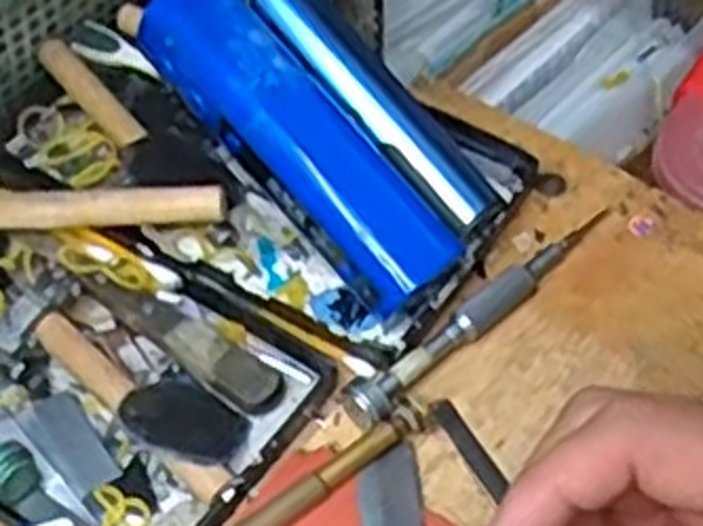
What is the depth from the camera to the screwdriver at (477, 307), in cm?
41.1
